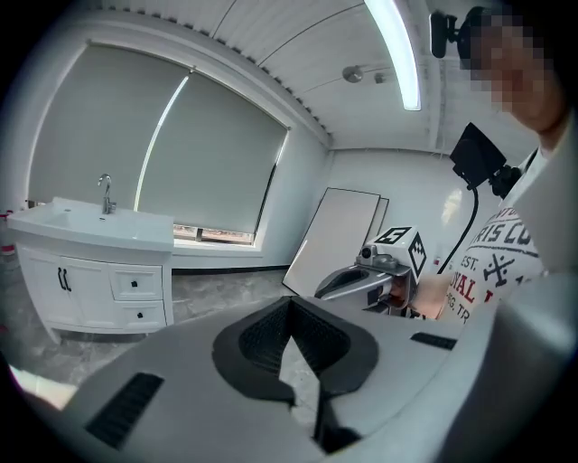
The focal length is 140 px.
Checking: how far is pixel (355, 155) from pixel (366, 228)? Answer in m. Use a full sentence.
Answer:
The Euclidean distance from pixel (355, 155) to pixel (366, 228) measures 1.66 m.
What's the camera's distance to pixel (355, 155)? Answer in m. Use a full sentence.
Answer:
The camera sees pixel (355, 155) at a depth of 2.43 m.
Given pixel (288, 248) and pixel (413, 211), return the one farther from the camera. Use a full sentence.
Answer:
Between pixel (288, 248) and pixel (413, 211), the greater distance from the camera belongs to pixel (288, 248).
